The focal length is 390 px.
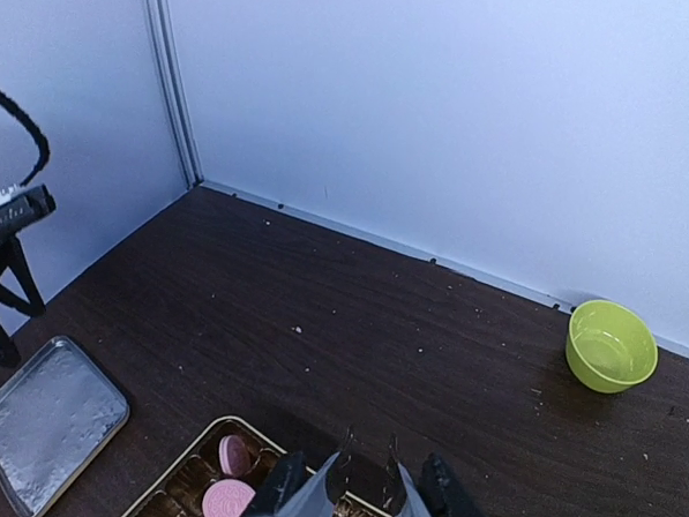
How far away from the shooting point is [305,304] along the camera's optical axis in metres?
0.469

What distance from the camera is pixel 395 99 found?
43.6cm

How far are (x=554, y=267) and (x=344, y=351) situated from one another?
28.2 centimetres

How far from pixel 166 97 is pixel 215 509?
637 millimetres

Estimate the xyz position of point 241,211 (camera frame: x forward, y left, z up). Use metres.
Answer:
(0.624, 0.168, 0.076)

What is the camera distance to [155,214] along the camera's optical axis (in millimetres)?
684

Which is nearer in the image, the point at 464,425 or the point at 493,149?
the point at 464,425

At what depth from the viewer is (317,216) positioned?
0.622 metres

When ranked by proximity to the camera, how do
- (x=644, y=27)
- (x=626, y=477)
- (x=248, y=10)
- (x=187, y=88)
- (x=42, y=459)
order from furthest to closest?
(x=187, y=88) > (x=248, y=10) > (x=42, y=459) > (x=626, y=477) > (x=644, y=27)

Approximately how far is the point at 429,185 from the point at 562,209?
6.63 inches

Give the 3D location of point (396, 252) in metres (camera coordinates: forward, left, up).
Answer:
(0.535, -0.071, 0.009)

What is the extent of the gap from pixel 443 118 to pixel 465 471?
1.215ft

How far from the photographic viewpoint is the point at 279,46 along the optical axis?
0.468 meters

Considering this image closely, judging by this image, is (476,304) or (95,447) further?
(476,304)

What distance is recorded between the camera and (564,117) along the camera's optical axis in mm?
342

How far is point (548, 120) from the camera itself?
0.354 meters

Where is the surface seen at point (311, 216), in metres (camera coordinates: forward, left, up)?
(0.606, 0.052, 0.065)

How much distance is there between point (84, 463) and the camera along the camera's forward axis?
297 mm

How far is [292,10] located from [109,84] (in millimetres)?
322

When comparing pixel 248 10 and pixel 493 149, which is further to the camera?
pixel 248 10

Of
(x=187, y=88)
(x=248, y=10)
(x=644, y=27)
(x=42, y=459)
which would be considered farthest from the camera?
(x=187, y=88)

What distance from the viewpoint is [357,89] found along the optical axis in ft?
1.487

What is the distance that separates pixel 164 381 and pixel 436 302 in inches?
12.98
